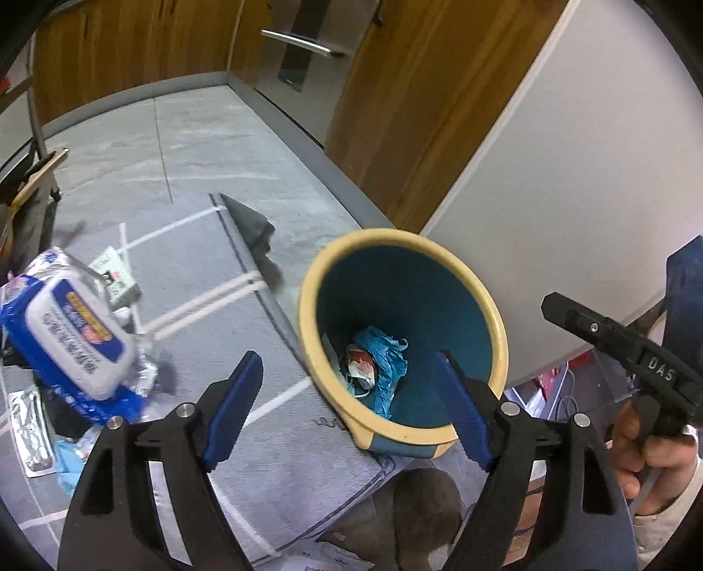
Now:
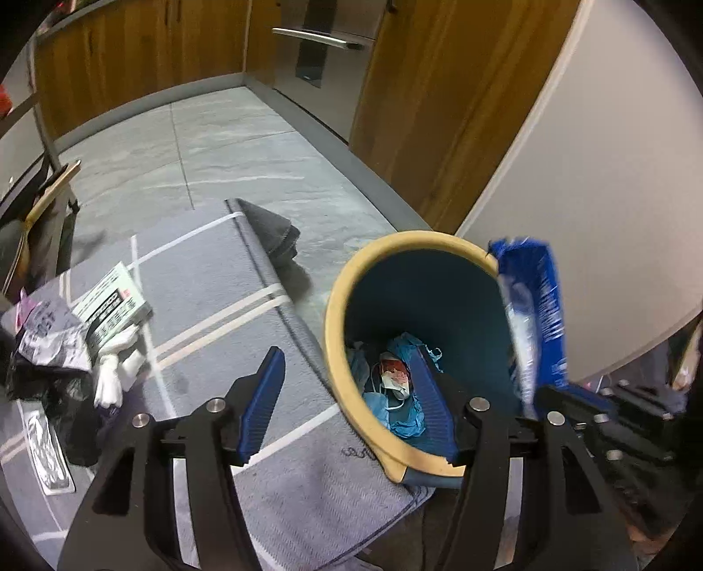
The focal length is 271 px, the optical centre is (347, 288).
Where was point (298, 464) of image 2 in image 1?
[273, 434]
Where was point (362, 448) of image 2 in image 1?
[333, 418]
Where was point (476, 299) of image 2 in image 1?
[437, 293]
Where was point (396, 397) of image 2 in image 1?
[362, 386]
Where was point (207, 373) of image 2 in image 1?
[191, 349]
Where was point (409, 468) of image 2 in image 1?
[376, 434]
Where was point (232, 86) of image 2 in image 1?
[215, 85]
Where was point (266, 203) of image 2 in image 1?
[243, 200]
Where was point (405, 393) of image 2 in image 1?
[371, 383]
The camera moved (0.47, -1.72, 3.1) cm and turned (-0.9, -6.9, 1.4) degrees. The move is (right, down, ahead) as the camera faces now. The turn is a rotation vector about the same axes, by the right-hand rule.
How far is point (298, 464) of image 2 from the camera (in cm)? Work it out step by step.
Same point in image 1: (273, 434)
Lens distortion: too large to triangulate
Estimated depth ≈ 17.7 cm
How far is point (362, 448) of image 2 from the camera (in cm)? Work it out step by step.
Same point in image 1: (333, 418)
Lens distortion: too large to triangulate
Estimated depth ≈ 19.2 cm
